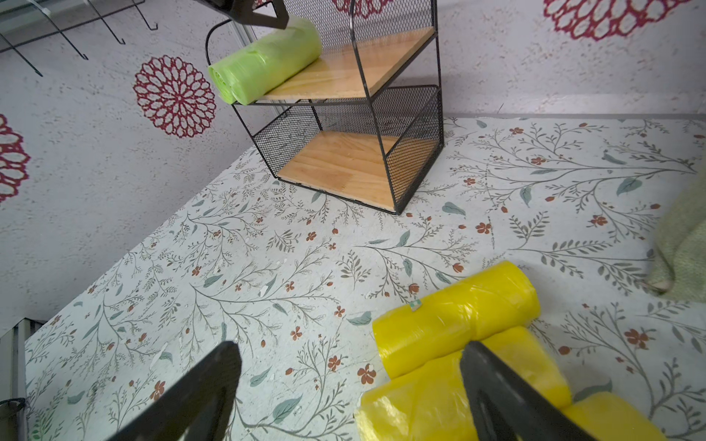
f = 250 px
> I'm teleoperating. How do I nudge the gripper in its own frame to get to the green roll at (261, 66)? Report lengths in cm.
12.3 cm left; 10.8 cm up; 31.8 cm forward.
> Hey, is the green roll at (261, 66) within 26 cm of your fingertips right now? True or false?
False.
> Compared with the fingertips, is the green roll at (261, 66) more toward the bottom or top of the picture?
Top.
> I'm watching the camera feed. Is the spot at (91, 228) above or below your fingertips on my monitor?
Above.
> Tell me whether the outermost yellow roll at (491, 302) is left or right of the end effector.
Right.
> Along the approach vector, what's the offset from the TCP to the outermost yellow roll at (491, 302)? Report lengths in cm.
8.9 cm.
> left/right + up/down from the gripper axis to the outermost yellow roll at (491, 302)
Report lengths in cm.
11.4 cm right; 6.0 cm down.
